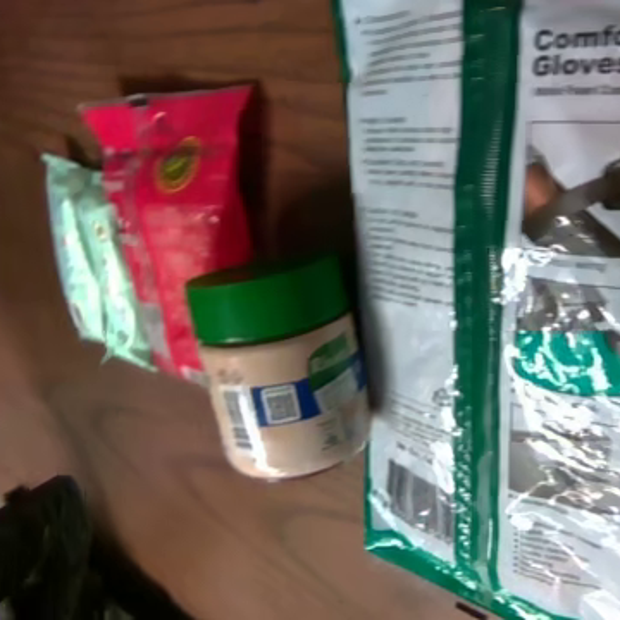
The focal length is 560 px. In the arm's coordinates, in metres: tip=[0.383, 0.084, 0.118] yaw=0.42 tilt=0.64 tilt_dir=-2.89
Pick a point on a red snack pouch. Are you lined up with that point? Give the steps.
Red snack pouch: pixel (166, 135)
Where the gripper would land if lowered straight down: (560, 326)
Error right in the image: about -0.196 m
Error up in the image: about 0.055 m
Image right, in the arm's axes = (cos(yaw), sin(yaw)) = (cos(0.42), sin(0.42)) = (0.913, 0.408)
Image up, in the arm's axes = (-sin(yaw), cos(yaw)) = (-0.408, 0.913)
Move = error right * image right + error up * image up = -0.196 * (0.913, 0.408) + 0.055 * (-0.408, 0.913) = (-0.201, -0.030) m
New position = tip + move = (0.383, 0.084) + (-0.201, -0.030) = (0.182, 0.054) m
Length of the move = sqrt((-0.201)^2 + (-0.030)^2) = 0.203 m
Lined up (within 0.02 m)? 0.203 >= 0.02, so no
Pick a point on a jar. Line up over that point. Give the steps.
Jar: pixel (269, 309)
Where the gripper would land if lowered straight down: (560, 326)
Error right in the image: about -0.097 m
Error up in the image: about -0.006 m (as if seen from straight overhead; perspective puts the point's pixel above the landing spot)
Image right, in the arm's axes = (cos(yaw), sin(yaw)) = (cos(0.42), sin(0.42)) = (0.913, 0.408)
Image up, in the arm's axes = (-sin(yaw), cos(yaw)) = (-0.408, 0.913)
Move = error right * image right + error up * image up = -0.097 * (0.913, 0.408) + (-0.006) * (-0.408, 0.913) = (-0.086, -0.045) m
New position = tip + move = (0.383, 0.084) + (-0.086, -0.045) = (0.297, 0.039) m
Length of the move = sqrt((-0.086)^2 + (-0.045)^2) = 0.097 m
Lined up before the move (within 0.02 m)? 0.097 >= 0.02, so no
